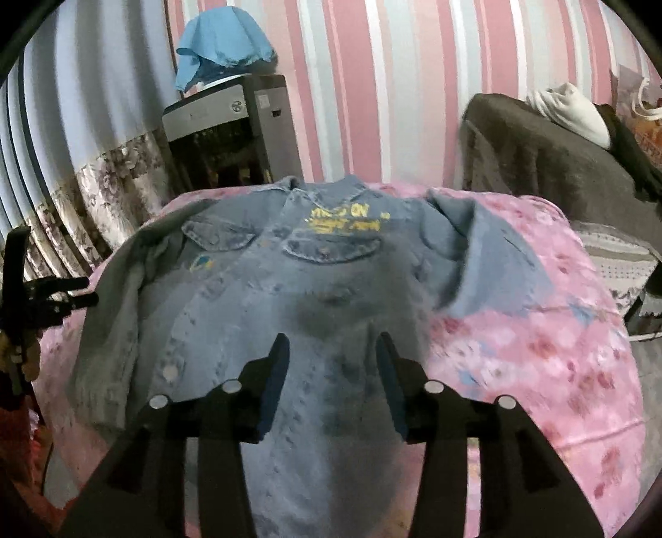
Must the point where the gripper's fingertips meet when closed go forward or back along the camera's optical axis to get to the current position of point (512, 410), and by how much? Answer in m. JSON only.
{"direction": "back", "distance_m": 0.074}

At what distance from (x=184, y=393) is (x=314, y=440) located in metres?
0.12

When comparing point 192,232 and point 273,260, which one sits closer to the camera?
point 273,260

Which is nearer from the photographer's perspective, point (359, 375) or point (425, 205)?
point (359, 375)

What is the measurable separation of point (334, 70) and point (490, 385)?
969 millimetres

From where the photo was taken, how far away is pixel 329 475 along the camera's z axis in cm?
13.5

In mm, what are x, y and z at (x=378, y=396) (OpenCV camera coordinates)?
(35, 90, 171)

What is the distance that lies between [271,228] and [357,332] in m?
0.25

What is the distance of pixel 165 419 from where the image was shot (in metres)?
0.05

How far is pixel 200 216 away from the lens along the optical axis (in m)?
0.39

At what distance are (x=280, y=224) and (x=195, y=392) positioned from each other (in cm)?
28.8

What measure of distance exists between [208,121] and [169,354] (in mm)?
702

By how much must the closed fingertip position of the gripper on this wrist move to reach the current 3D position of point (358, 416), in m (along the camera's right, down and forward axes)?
(0.019, 0.067, 0.036)

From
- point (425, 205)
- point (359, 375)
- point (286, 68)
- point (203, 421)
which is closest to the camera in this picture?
point (203, 421)

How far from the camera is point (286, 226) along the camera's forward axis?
1.283ft

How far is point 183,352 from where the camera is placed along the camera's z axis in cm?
21.1

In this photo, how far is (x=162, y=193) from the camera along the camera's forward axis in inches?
31.24

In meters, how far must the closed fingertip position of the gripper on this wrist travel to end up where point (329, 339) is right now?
0.09

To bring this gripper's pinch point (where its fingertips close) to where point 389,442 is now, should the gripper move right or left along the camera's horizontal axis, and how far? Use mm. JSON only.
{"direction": "right", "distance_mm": 40}

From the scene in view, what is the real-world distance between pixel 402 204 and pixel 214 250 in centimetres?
28.9

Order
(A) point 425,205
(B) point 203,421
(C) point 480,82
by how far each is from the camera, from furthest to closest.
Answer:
(C) point 480,82 > (A) point 425,205 > (B) point 203,421

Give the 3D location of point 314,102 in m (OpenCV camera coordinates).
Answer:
(-0.064, -0.641, 0.791)

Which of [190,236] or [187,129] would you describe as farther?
[187,129]

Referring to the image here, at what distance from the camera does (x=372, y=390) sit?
0.17 meters

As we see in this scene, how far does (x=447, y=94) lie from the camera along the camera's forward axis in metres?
0.64

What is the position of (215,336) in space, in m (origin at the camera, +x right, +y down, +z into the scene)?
(-0.113, 0.060, 0.225)

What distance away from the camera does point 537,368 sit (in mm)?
177
